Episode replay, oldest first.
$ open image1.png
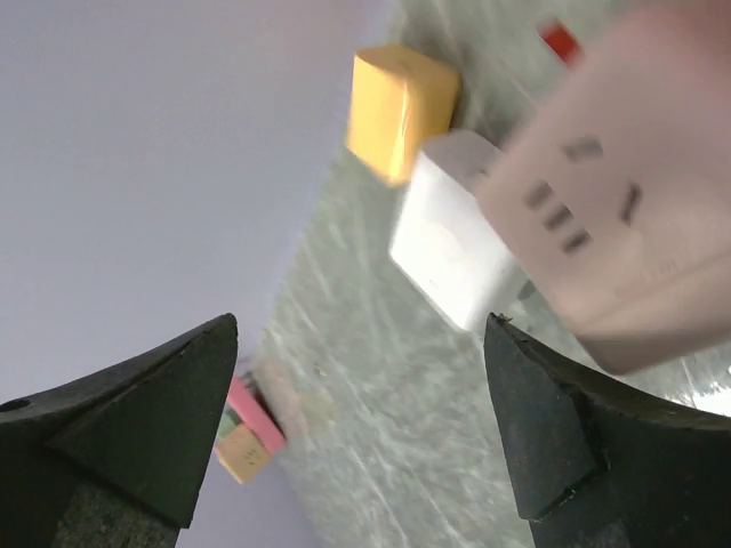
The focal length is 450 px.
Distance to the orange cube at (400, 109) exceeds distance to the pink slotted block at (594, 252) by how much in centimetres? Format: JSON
{"result_cm": 6.8}

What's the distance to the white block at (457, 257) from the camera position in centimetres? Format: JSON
{"result_cm": 16.3}

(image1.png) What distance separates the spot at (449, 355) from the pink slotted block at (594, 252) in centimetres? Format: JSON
{"result_cm": 16.2}

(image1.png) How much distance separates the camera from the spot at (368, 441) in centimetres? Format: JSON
{"result_cm": 40.7}

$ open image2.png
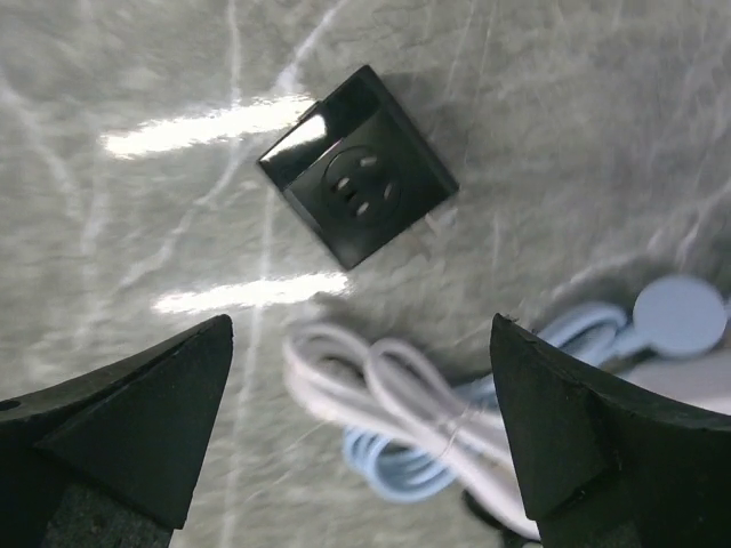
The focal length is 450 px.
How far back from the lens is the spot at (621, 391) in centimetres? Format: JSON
{"result_cm": 8.5}

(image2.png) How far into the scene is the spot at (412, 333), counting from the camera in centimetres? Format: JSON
{"result_cm": 26.0}

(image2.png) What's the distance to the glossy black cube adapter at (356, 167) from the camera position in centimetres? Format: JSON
{"result_cm": 17.3}

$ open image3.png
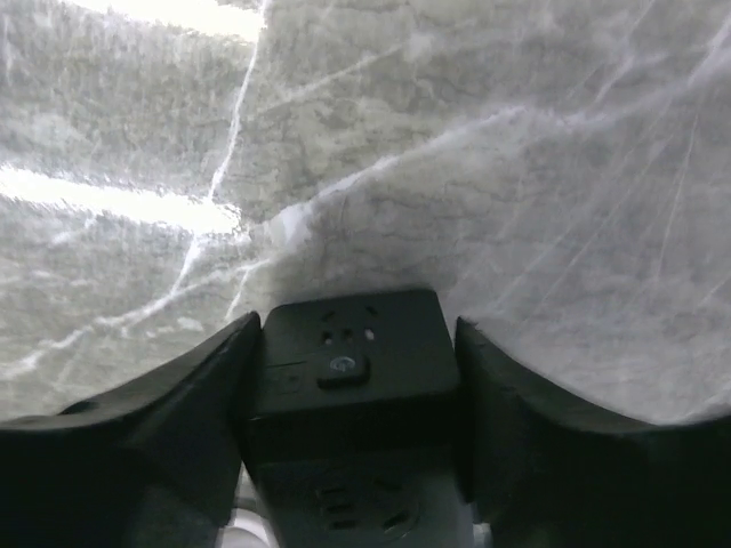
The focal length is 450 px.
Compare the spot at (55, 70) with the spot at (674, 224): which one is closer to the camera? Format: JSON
{"result": "spot at (55, 70)"}

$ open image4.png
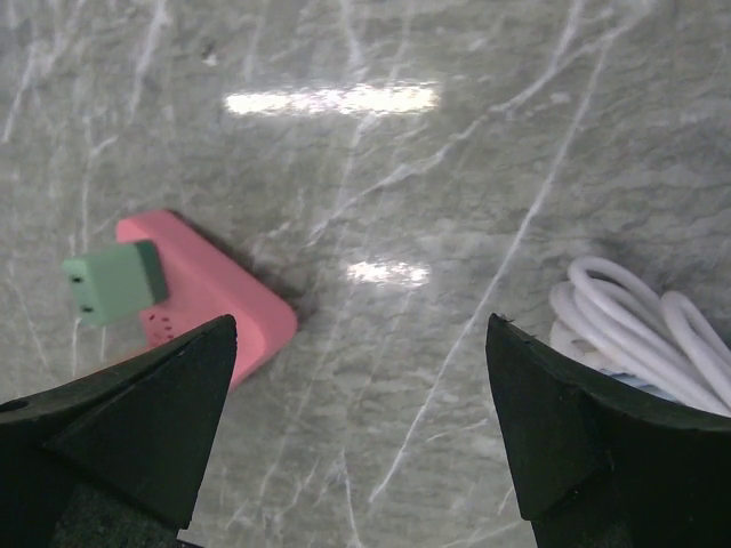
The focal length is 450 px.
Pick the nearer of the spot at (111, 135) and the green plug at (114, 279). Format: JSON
{"result": "green plug at (114, 279)"}

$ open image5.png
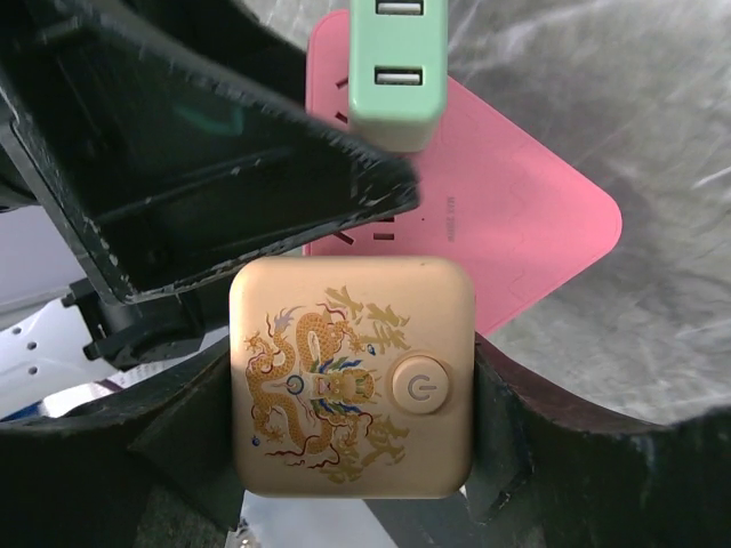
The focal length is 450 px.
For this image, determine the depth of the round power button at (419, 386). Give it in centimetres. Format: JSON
{"result_cm": 9.9}

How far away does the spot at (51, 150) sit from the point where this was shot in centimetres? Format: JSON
{"result_cm": 10.1}

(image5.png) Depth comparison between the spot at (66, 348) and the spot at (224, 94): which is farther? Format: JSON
{"result": "spot at (66, 348)"}

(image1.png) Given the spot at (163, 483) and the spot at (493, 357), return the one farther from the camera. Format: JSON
{"result": "spot at (493, 357)"}

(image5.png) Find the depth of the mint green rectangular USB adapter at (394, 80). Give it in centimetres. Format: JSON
{"result_cm": 11.8}

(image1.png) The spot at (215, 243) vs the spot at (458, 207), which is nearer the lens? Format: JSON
{"result": "spot at (458, 207)"}

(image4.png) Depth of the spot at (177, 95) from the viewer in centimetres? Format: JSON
{"result_cm": 28.4}

